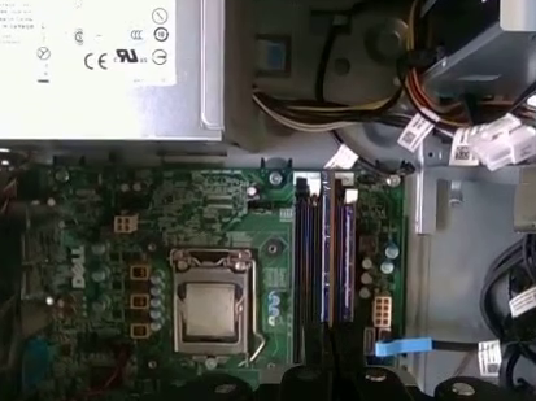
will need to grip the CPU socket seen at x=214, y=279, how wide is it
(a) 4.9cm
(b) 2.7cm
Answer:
(a) 4.9cm
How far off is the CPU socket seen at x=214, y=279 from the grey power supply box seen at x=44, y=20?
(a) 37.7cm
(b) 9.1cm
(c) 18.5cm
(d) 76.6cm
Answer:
(c) 18.5cm
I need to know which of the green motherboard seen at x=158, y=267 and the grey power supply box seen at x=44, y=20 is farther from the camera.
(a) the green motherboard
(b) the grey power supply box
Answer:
(a) the green motherboard
